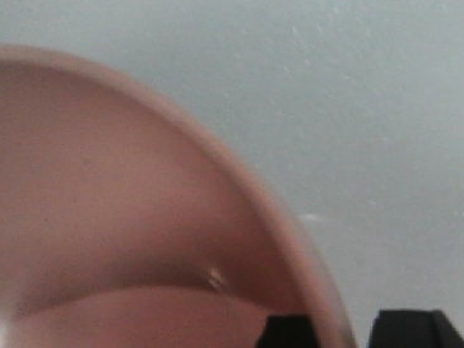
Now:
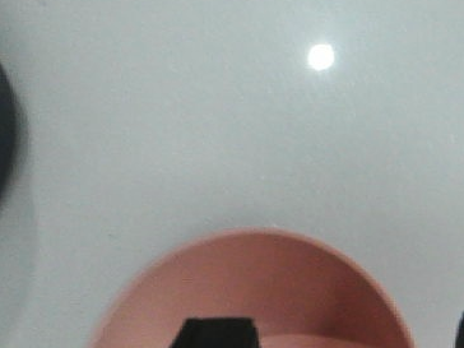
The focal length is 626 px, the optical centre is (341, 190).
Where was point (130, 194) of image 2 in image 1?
hidden
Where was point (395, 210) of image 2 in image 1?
[397, 133]
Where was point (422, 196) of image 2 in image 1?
[430, 112]
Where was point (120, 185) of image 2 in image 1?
hidden
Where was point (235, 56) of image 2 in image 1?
out of view
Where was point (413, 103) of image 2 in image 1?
out of view
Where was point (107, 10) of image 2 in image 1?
out of view
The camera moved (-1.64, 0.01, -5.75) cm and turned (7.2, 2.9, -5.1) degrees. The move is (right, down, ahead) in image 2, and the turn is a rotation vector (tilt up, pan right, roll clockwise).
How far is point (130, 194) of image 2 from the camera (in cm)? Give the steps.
Match in image 1: hidden, so can't triangulate
Estimated depth: about 31.8 cm
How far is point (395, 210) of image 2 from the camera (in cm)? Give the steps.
Match in image 1: (397, 133)
Lens distortion: small
With the camera's turn undone = (397, 133) rotated by (-7.2, -2.9, 5.1) degrees = (366, 216)
Disparity in x = 366 - 395 = -29 px
Pixels from centre = 366 - 341 = 25 px
Depth = (focal length * move right - pixels from centre * move ahead) / disparity = (626 * (-1.64) - 25 * (-5.75)) / (-29) = (-1026.64 - (-143.75)) / (-29) = -882.89 / (-29) = 30.4 cm
